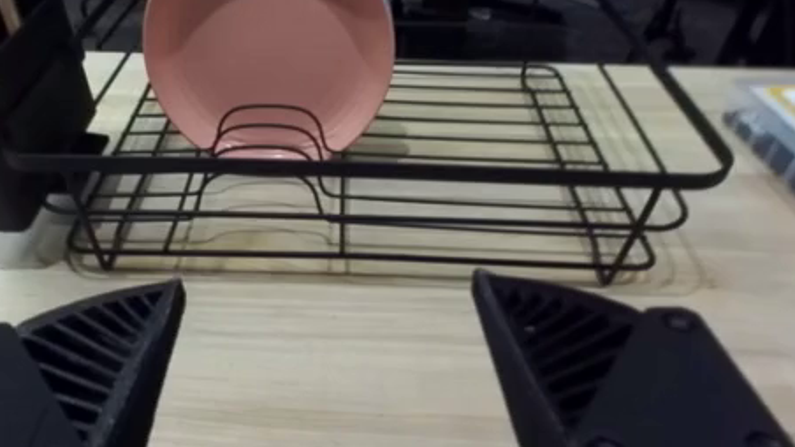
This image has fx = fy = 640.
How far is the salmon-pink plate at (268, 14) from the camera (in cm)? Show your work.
Actual span ≈ 17.3 cm
Edges: (145, 38), (393, 38)
Apparent span = 393 - 145 = 248 px
Distance from the camera = focal length · actual span / apparent span = 640 · 17.3 / 248 = 44.6 cm
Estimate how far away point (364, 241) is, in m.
0.434
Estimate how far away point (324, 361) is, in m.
0.358
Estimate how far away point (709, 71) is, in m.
0.624
